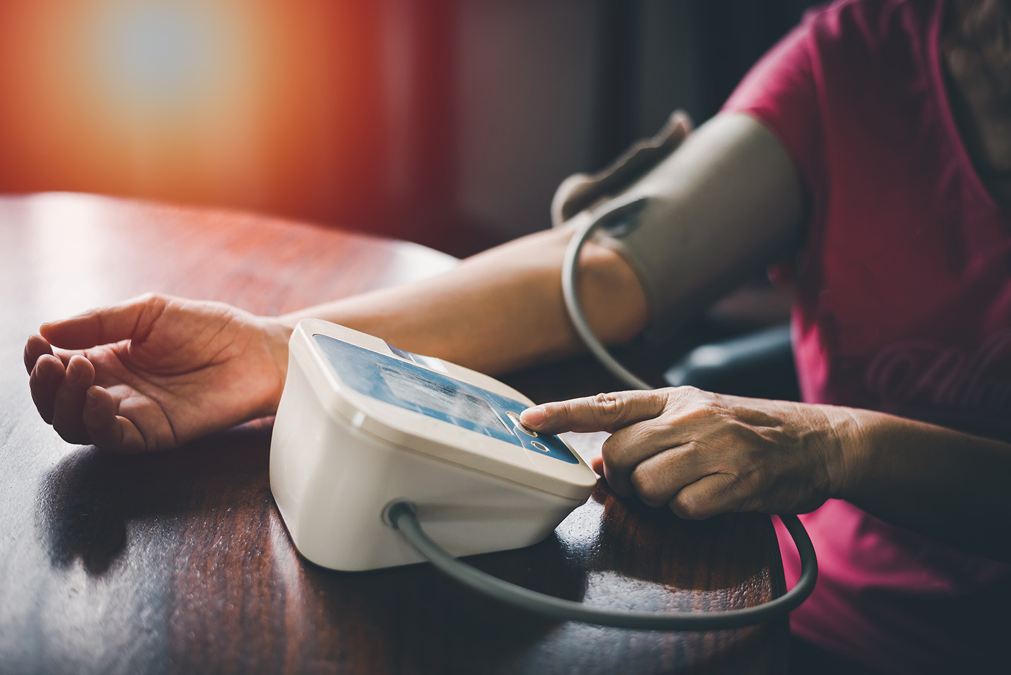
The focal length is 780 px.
Looking through the camera, the gray blood pressure cuff is about 48.6 cm away.
Depth-wise, of the spot at pixel (795, 164) and the blue lcd screen, the nearer is the blue lcd screen.
The blood pressure monitor appears at a camera distance of 27.6 cm.
The estimated depth of the spot at pixel (570, 292) from the camera is 45.2 cm.
The spot at pixel (374, 320) appears at a camera distance of 41.9 cm.
